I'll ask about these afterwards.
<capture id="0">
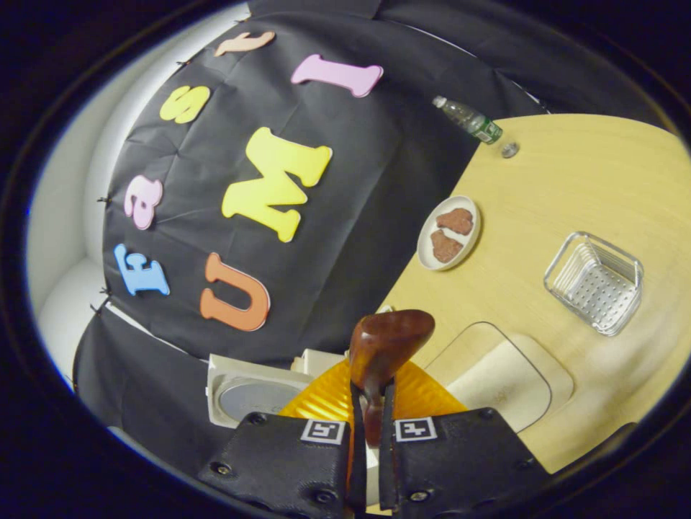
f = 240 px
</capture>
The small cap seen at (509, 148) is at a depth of 350 mm.
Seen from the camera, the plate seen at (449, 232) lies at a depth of 515 mm.
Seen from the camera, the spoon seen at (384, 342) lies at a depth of 77 mm.
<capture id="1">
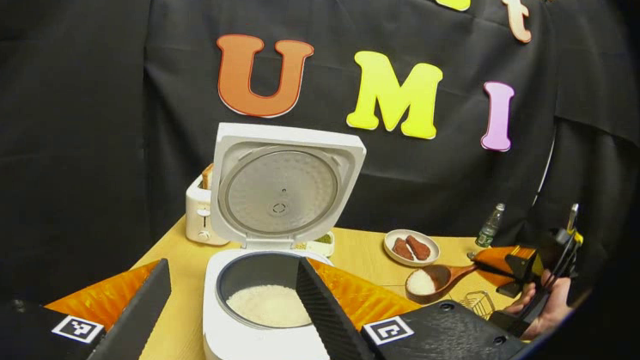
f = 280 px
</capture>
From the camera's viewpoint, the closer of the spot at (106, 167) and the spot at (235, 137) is the spot at (235, 137).
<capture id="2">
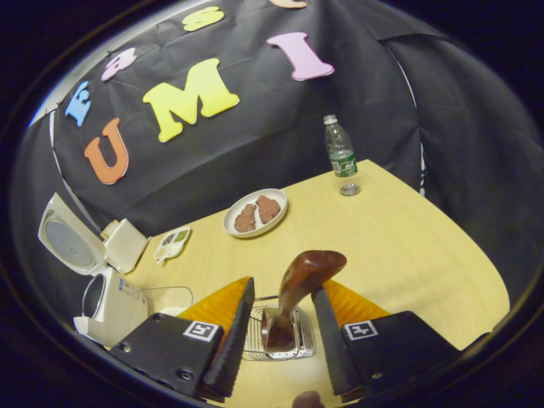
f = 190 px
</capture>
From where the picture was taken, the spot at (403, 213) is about 303 mm away.
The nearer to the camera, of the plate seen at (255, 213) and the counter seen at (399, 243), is the counter.
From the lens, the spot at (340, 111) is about 574 mm away.
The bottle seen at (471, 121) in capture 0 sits 335 mm from the camera.
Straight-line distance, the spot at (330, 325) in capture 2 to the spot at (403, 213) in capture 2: 333 mm.
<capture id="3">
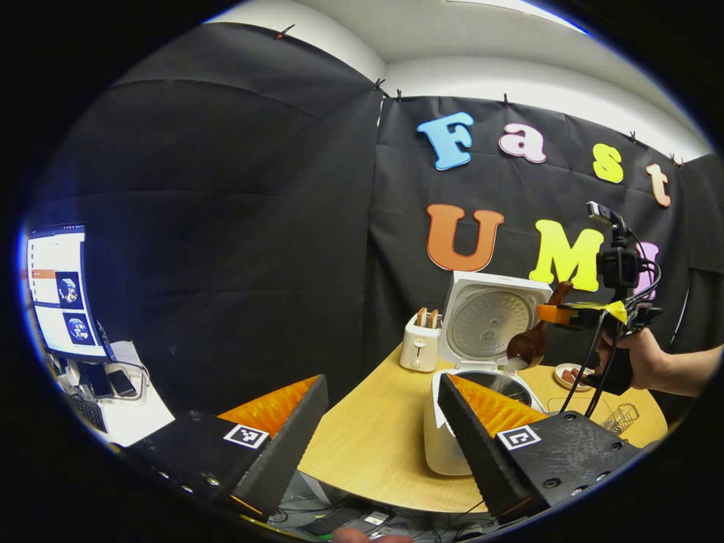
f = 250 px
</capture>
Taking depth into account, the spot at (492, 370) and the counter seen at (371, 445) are 331 mm apart.
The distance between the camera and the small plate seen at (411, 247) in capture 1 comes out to 798 mm.
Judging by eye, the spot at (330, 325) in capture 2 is 75 mm from the camera.
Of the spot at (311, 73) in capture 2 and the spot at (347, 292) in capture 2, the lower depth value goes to the spot at (347, 292) in capture 2.
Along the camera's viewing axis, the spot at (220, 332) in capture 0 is 810 mm out.
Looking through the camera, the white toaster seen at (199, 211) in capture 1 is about 599 mm away.
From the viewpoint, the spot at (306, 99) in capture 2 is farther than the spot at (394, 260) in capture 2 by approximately 317 mm.
